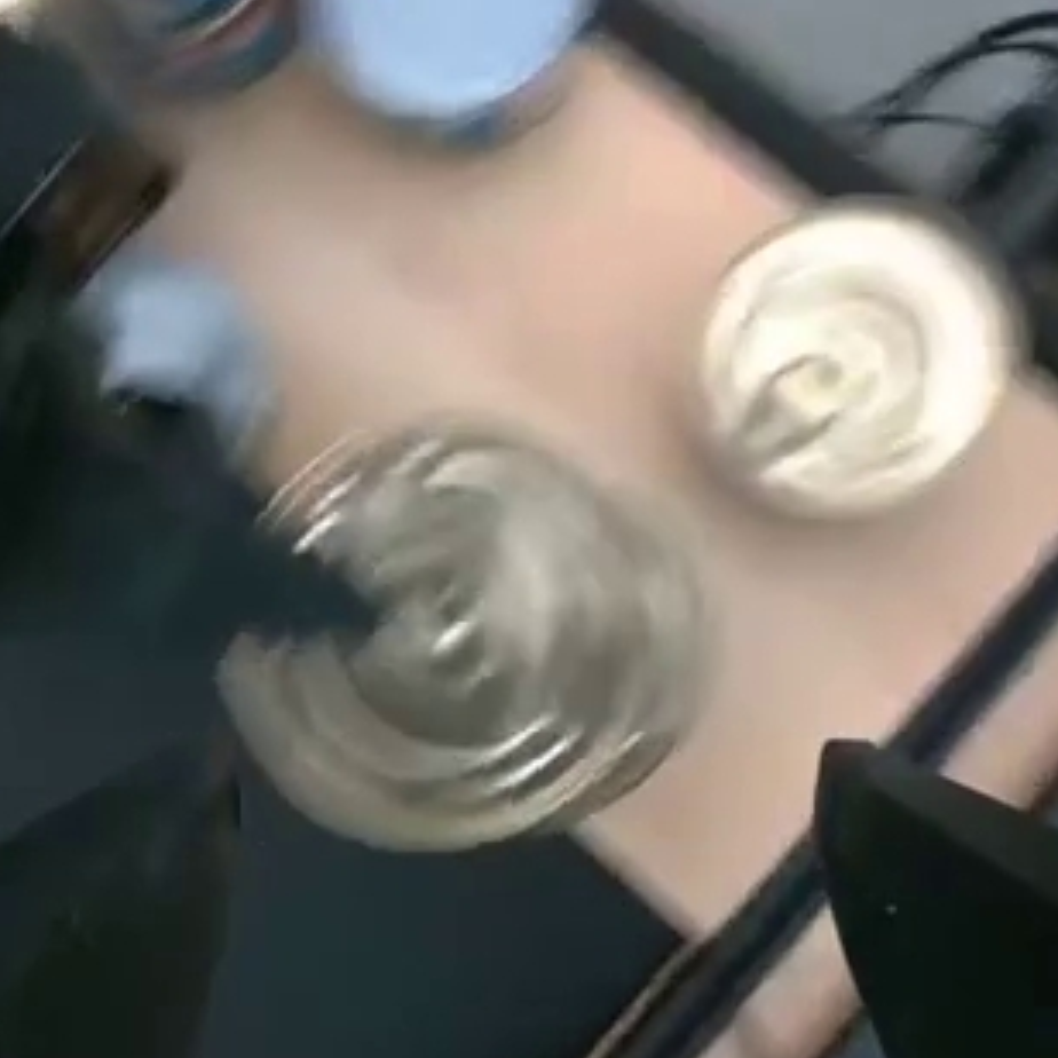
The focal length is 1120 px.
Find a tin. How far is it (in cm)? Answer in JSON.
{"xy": [860, 362], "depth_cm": 30.6}
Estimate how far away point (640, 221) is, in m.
0.357
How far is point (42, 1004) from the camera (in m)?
0.063
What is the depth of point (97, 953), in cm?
7.0
